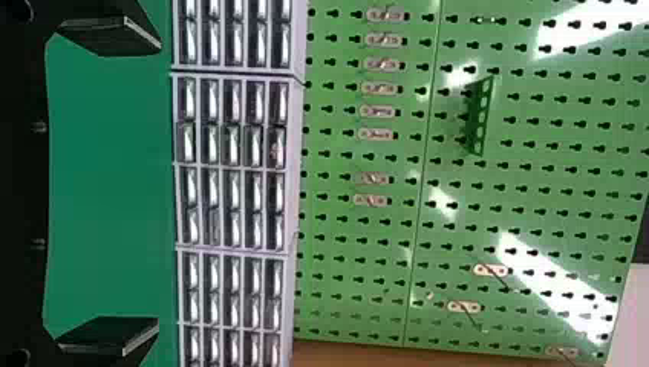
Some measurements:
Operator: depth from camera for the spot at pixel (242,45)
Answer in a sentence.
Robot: The camera is 57.6 cm from the spot at pixel (242,45).
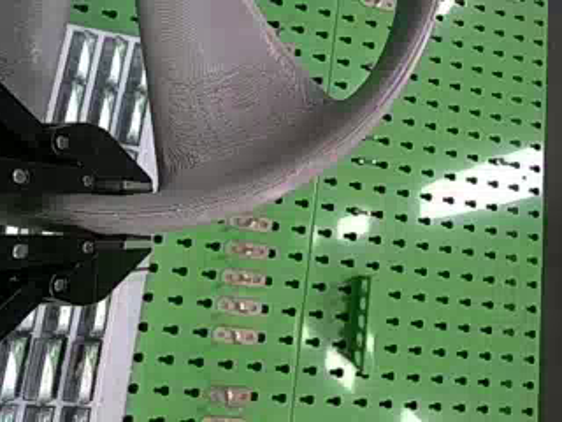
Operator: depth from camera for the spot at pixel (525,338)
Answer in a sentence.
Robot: The camera is 72.6 cm from the spot at pixel (525,338).
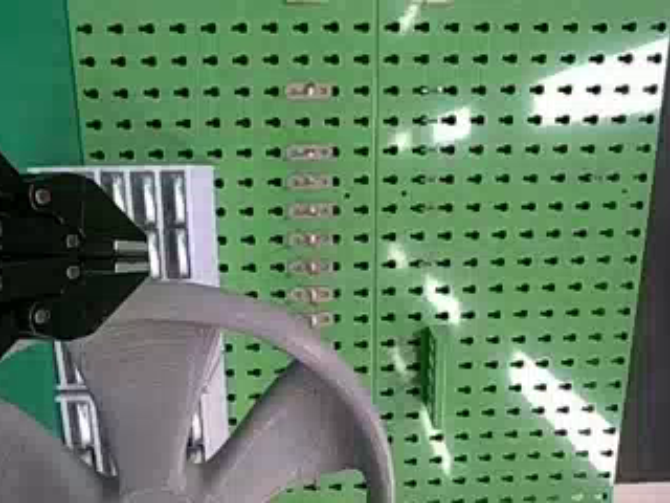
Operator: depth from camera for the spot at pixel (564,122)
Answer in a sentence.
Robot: The camera is 79.5 cm from the spot at pixel (564,122).
